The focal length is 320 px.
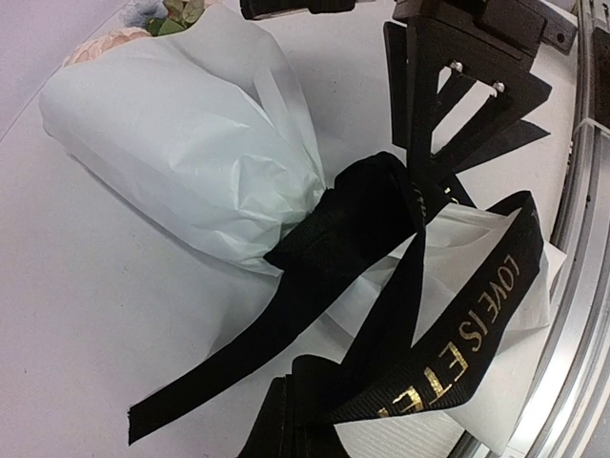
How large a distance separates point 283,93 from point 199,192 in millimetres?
122

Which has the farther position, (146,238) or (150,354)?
(146,238)

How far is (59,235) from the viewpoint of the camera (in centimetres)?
27.5

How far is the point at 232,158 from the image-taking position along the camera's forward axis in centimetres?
14.7

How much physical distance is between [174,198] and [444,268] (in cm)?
13.5

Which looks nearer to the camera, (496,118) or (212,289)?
(496,118)

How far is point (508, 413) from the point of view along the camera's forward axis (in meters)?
0.101

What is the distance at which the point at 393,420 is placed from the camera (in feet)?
0.580

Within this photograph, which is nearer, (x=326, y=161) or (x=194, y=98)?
(x=194, y=98)

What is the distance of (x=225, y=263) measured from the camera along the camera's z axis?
235 millimetres

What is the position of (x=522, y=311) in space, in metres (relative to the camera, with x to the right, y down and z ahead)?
(0.106, 0.041, 0.123)

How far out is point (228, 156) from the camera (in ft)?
0.482

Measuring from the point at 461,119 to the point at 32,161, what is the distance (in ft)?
1.665

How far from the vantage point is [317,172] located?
186 millimetres

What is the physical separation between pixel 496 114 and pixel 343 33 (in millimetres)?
251

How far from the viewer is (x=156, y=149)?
142 millimetres

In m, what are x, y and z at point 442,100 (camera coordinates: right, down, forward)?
(0.091, -0.077, 0.179)
